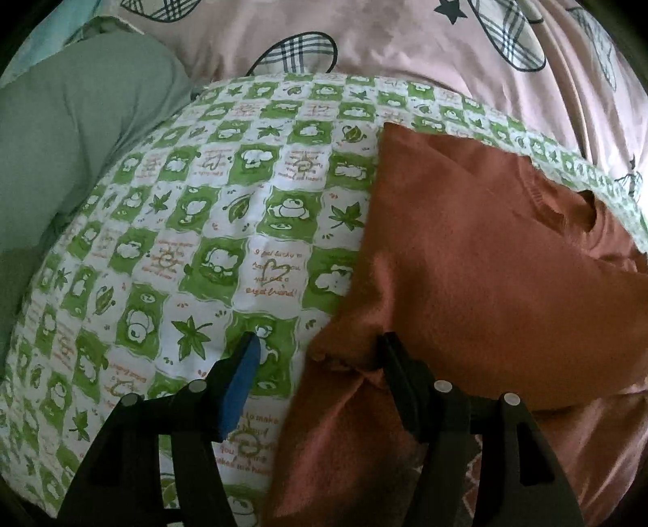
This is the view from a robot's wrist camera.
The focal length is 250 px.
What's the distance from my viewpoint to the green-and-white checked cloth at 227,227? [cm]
16.2

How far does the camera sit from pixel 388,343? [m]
0.099

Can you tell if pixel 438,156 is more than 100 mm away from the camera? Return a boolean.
true

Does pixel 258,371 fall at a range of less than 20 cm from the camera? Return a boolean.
true

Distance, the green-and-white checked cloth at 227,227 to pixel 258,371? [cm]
9.8

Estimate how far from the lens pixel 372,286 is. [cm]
12.1

